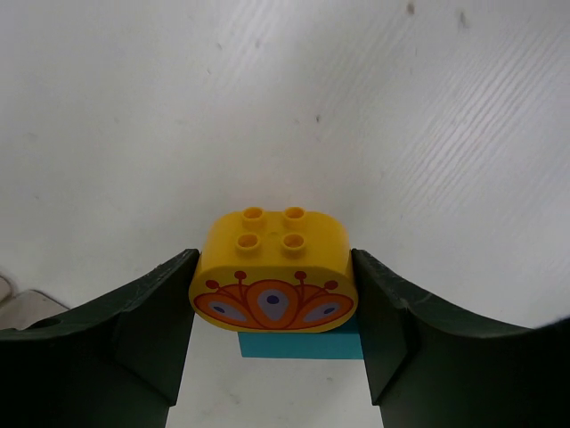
Input: Range to point (343, 267)?
Output: The camera is 122 millimeters from point (343, 267).
Input: Range to point (65, 66)?
Output: The camera is 179 millimeters from point (65, 66).
Input: Range to point (181, 392)?
Output: The camera is 229 millimeters from point (181, 392).
Input: Range to point (269, 78)?
Output: The camera is 182 millimeters from point (269, 78).
Input: Range to point (280, 267)?
Output: The camera is 118 millimeters from point (280, 267).
Input: Range to point (504, 167)?
Output: The camera is 196 millimeters from point (504, 167).
Input: distance camera point (421, 133)
Output: It's 190 millimeters away.
Input: What's the distance between point (65, 66) and point (181, 392)?
Output: That's roughly 205 millimeters.
